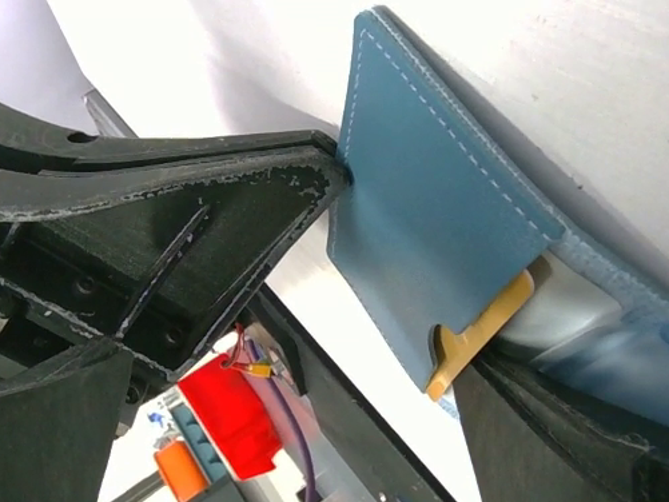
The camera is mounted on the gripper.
Please report the distance between the lens and the point at 448,152. No need to be exact.
11 centimetres
Could you estimate how far the point at 96,226 is from the camera? No need to be exact.
16 centimetres
From where this photo was taken, how far away is the point at 569,491? No need to be exact.
8 centimetres
Which one is farther, camera-wise: the point at 562,397 or the point at 118,99?
the point at 118,99
